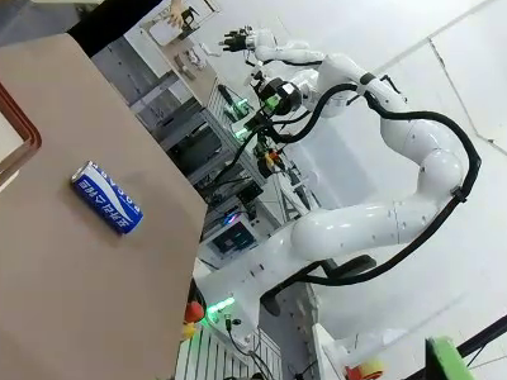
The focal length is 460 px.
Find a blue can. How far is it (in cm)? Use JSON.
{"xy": [91, 183], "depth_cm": 75.4}
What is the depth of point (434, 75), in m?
3.049
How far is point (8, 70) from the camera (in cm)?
71.7
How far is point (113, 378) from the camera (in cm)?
60.0
